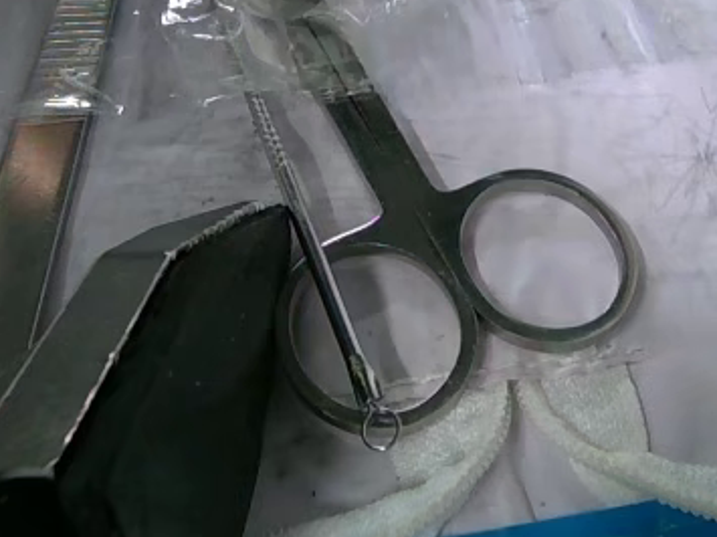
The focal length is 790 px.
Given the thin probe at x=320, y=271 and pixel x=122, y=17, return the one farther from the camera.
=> Pixel x=122, y=17
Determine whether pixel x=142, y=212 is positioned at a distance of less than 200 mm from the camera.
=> Yes
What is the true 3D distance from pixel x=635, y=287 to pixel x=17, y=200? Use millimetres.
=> 79 mm
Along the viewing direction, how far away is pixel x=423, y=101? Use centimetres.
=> 11.8 cm
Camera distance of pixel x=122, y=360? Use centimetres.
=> 6.5 cm
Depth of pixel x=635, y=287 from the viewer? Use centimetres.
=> 9.9 cm
